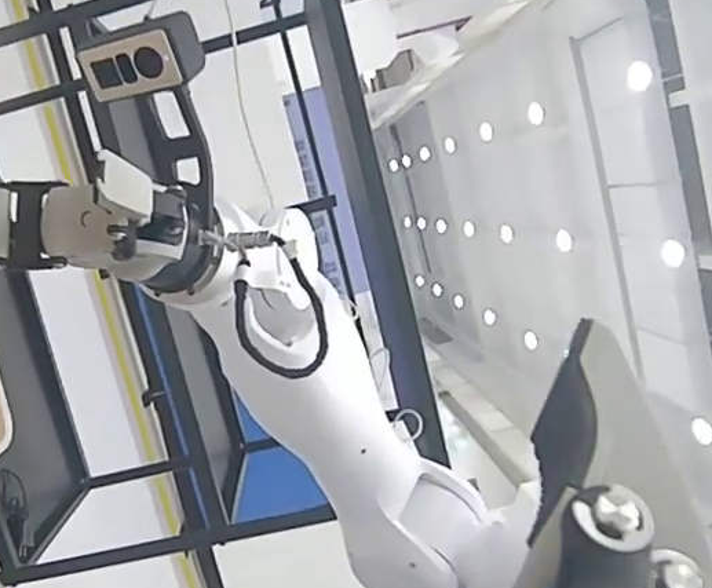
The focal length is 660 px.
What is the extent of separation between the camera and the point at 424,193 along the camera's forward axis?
6.096 meters

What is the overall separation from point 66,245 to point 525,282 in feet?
20.038

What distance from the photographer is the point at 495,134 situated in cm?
581.2

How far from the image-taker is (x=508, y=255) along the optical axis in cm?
620.0

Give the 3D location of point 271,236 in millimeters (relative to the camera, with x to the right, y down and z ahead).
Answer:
(-51, -35, 401)

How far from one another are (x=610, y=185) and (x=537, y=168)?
66.3cm

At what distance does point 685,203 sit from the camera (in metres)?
5.096

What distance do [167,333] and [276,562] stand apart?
2613 millimetres

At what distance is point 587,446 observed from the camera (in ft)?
0.312

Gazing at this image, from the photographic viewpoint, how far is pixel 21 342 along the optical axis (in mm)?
1160

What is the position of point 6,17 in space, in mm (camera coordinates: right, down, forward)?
(-1475, -1184, 2602)

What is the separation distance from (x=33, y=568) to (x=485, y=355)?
18.681 feet

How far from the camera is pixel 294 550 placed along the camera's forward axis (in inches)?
125.43

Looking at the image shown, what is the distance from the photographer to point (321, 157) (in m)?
3.109

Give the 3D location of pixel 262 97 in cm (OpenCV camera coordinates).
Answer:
(-42.8, -90.5, 301.2)

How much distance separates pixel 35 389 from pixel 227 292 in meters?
0.933

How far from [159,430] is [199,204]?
315.3cm

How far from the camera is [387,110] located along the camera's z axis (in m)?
5.898
